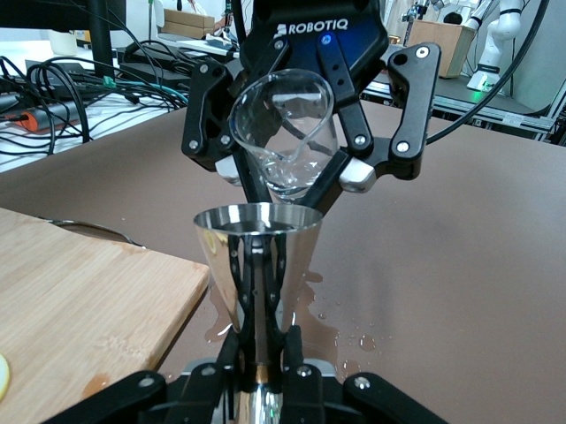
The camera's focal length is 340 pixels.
1. Locate the steel cone-shaped jigger with one point.
<257, 257>
